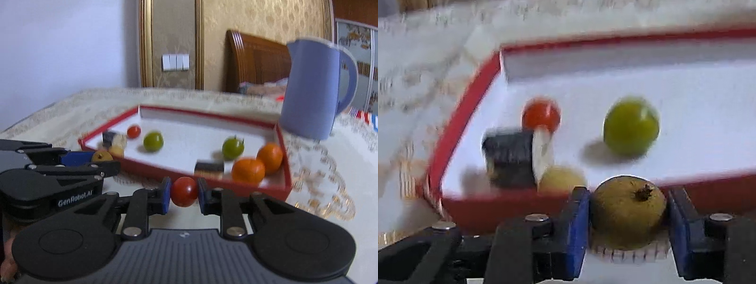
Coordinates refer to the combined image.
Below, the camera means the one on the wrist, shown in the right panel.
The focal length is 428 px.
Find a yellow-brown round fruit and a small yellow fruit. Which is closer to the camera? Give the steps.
Yellow-brown round fruit: pixel (629, 210), depth ~ 13.6 cm
Small yellow fruit: pixel (561, 178), depth ~ 21.4 cm
Depths: 13.6 < 21.4
Answer: yellow-brown round fruit
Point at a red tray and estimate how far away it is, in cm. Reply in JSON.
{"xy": [746, 179], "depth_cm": 19.8}
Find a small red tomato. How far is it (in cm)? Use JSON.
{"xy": [542, 114], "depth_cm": 27.9}
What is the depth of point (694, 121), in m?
0.30
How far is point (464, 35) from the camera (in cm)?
50.7
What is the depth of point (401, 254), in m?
0.08
